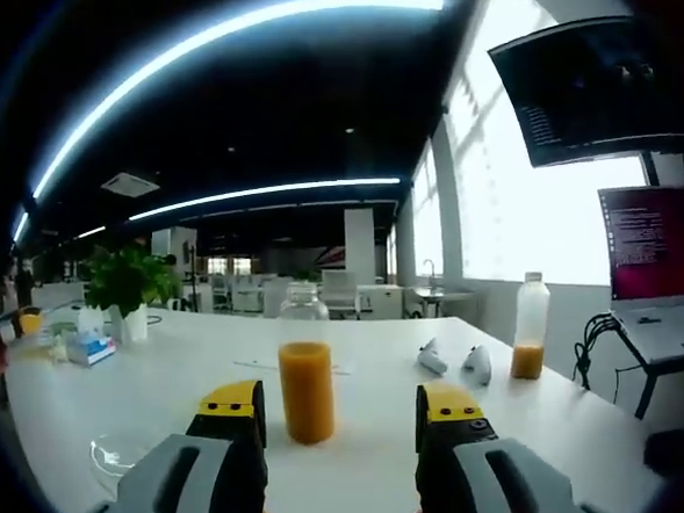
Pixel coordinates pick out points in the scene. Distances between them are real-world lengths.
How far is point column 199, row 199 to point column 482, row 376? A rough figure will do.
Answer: About 5.0 meters.
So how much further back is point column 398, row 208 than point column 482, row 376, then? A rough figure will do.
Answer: About 5.0 meters.
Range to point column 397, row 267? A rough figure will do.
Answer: About 5.4 meters.
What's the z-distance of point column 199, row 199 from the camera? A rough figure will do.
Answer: About 4.1 meters.
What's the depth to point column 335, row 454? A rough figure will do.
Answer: About 0.2 meters.
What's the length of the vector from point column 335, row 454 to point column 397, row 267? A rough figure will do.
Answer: About 5.3 meters.
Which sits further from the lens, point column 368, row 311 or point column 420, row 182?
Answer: Point column 420, row 182.
